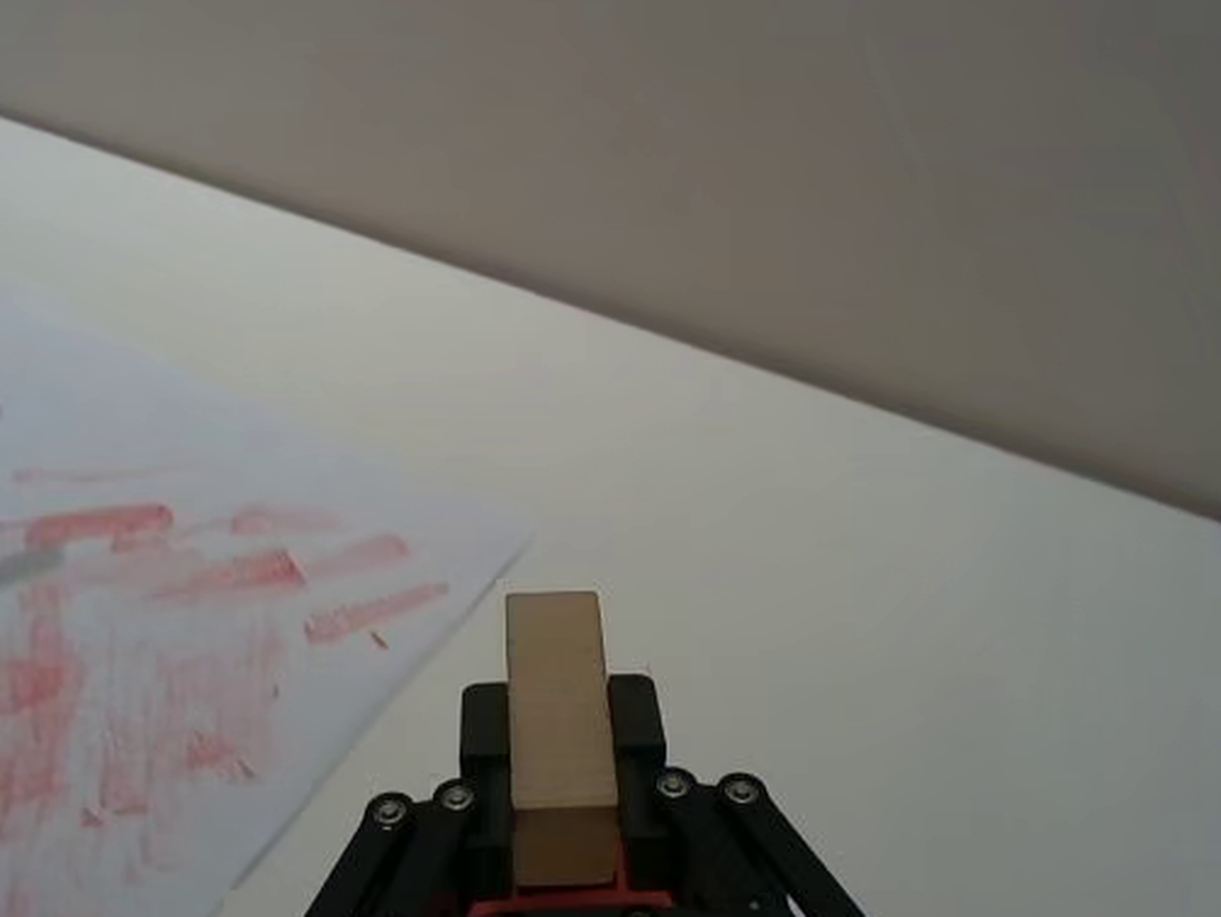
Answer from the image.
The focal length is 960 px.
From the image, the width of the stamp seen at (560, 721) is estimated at 0.017 meters.
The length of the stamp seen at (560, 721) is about 0.049 meters.
